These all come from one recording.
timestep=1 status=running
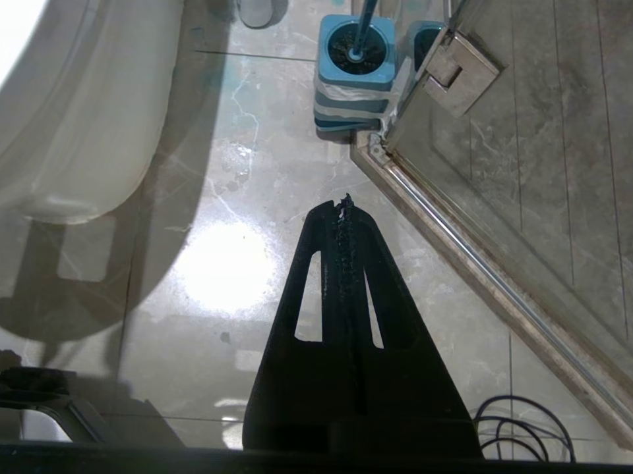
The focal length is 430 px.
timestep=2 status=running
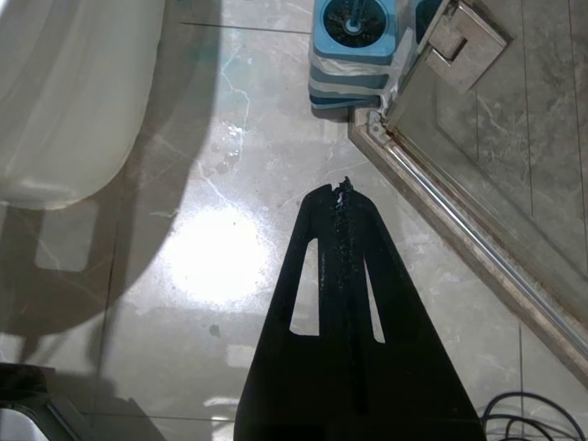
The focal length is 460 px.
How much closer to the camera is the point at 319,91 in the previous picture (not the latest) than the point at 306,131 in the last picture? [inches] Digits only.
4.6
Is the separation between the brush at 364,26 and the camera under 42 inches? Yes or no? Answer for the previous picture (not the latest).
Yes
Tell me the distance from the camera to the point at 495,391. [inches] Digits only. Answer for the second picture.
25.4
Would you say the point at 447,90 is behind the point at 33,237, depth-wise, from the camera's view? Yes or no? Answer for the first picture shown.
No
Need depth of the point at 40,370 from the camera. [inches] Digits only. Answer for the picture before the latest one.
21.6
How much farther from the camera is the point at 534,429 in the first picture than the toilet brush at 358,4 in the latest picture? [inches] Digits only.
4.4
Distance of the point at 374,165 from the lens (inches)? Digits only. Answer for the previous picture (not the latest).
26.8
